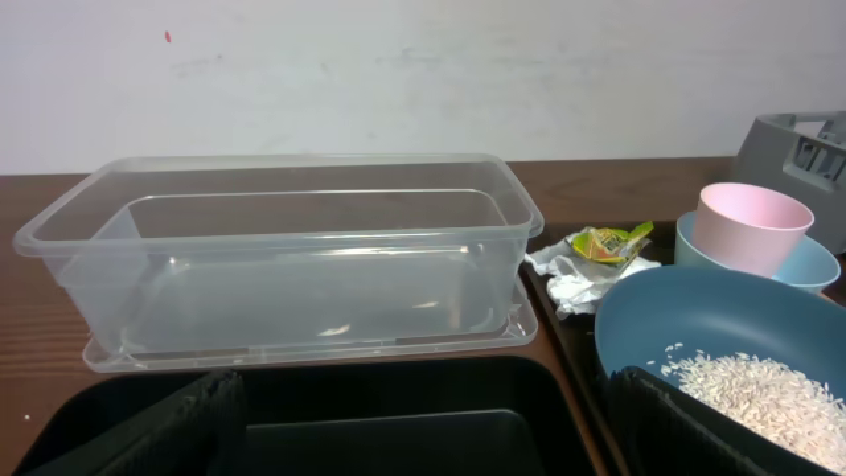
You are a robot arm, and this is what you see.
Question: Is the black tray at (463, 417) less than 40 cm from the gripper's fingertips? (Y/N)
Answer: Y.

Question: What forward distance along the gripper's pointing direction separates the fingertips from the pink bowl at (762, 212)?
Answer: 25.1 cm.

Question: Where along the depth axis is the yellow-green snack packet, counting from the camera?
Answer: 35.0 cm.

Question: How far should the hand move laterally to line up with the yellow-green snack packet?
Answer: 14.5 cm right.

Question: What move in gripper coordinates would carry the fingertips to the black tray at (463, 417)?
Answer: 2.4 cm right, then 14.7 cm down, then 12.2 cm forward.

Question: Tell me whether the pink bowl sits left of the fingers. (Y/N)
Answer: N.

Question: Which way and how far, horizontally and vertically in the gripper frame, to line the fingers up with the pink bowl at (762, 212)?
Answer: 27.4 cm right, then 6.1 cm down.

